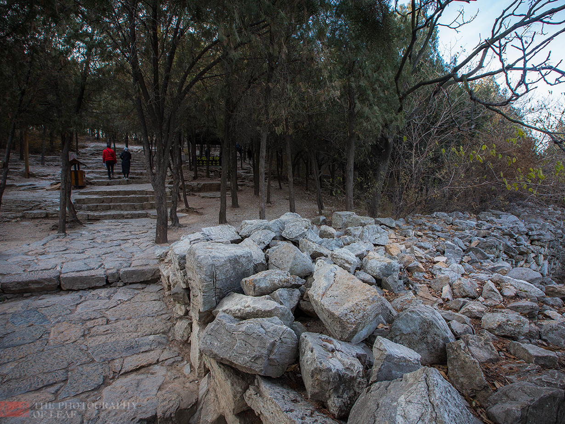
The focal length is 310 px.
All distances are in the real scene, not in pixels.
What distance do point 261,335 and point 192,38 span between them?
6.07 metres

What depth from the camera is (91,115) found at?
7.97 metres

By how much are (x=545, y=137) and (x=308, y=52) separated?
579 cm

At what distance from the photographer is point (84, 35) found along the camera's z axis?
616cm

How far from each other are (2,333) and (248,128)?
29.8ft

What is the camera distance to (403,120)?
7.72m

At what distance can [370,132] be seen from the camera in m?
8.20

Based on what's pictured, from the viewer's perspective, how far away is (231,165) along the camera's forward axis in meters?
12.4

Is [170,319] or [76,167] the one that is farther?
[76,167]

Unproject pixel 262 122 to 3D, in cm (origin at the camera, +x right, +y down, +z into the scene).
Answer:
(-50, -226, 775)

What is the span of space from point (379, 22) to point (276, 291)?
4456 millimetres

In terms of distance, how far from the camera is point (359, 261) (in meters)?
3.73

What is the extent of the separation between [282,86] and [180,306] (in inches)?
192

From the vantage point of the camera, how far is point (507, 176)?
9.60 meters

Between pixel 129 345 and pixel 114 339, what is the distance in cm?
25

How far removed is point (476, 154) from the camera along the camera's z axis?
21.1 feet

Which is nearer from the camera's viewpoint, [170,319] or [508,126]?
[170,319]

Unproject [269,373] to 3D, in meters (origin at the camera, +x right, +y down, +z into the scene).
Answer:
(-0.09, 1.14, 2.16)

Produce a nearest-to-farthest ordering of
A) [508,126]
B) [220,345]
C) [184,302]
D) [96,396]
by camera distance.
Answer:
[220,345], [96,396], [184,302], [508,126]

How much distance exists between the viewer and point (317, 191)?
37.9 ft

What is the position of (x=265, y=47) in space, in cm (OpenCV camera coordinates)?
(-35, -348, 649)

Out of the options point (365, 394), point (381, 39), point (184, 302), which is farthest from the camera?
point (381, 39)
